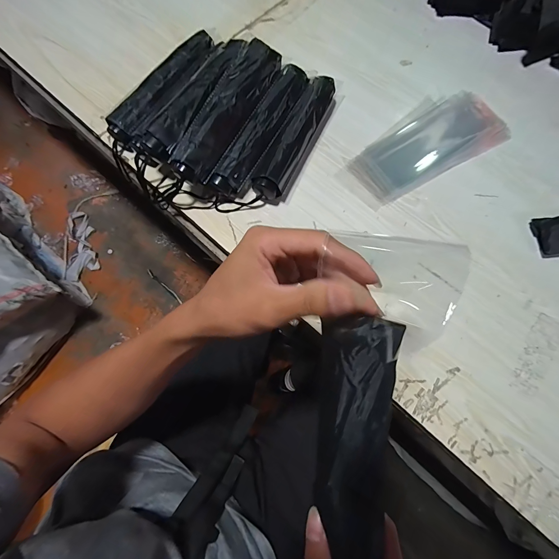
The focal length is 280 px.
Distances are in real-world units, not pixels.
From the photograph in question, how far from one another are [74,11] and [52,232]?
95.1 centimetres

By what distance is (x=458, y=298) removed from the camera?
415 mm

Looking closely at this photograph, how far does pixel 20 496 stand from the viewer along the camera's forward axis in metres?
0.215

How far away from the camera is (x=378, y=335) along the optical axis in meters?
0.191

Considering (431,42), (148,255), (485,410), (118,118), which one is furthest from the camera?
(148,255)

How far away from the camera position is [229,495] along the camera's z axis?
37.8cm

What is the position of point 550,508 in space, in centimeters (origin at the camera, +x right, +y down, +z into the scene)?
(32.9, 27.7, 34.3)

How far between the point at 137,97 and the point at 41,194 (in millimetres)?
1142

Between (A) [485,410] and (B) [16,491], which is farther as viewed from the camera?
(A) [485,410]

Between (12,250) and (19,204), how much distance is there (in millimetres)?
589

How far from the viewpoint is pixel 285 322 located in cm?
19.9

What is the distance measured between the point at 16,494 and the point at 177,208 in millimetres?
376

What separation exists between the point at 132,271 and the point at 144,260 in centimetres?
6.9

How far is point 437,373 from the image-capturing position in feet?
1.276

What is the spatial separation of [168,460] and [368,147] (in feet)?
1.889

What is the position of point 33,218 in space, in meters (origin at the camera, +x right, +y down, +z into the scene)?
(-1.067, -0.265, 1.229)

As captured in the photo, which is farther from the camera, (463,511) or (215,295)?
(463,511)

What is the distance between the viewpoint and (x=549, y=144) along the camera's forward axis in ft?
1.612

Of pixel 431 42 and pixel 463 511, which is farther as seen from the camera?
pixel 463 511

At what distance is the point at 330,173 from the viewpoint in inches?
18.63

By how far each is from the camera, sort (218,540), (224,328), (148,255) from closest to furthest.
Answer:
(224,328) < (218,540) < (148,255)

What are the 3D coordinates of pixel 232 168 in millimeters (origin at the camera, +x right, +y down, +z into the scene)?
(-71, -167, 427)

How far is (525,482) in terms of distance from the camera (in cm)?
35.1
